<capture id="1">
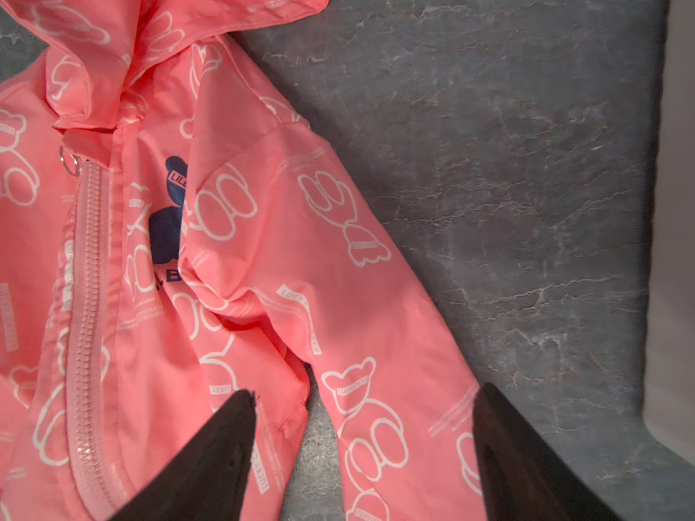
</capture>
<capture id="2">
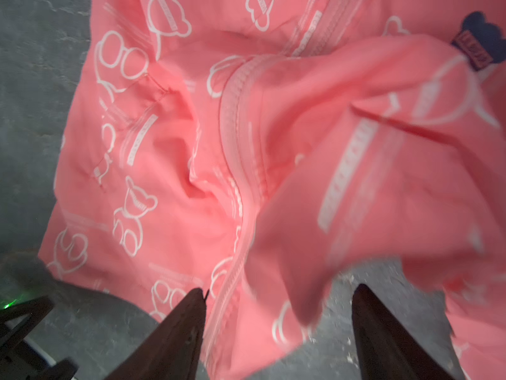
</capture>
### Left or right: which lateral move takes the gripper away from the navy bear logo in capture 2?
left

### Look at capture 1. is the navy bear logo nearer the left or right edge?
left

